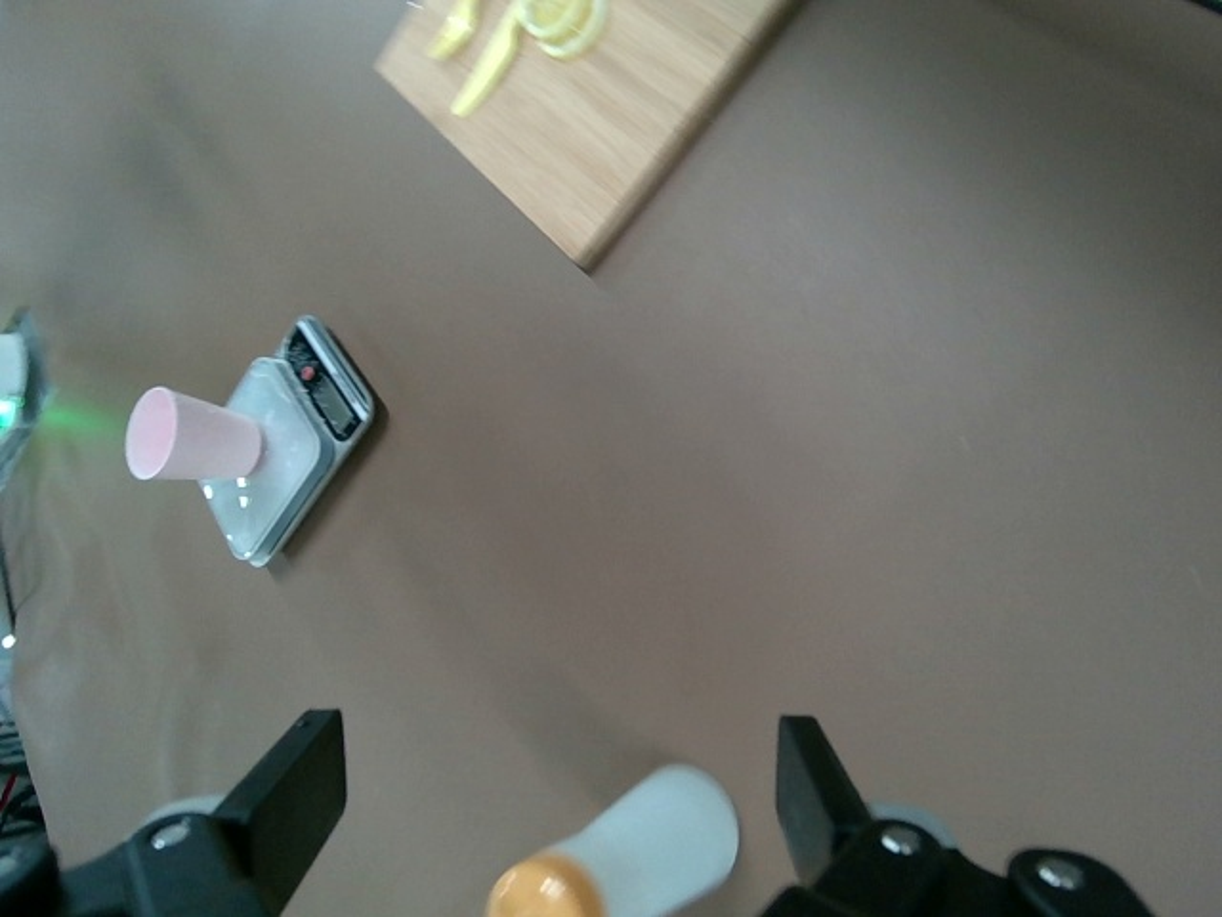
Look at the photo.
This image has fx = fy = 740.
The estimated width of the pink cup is 6.5 cm.
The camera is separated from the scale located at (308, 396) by 65.9 cm.
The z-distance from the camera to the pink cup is 58.9 cm.
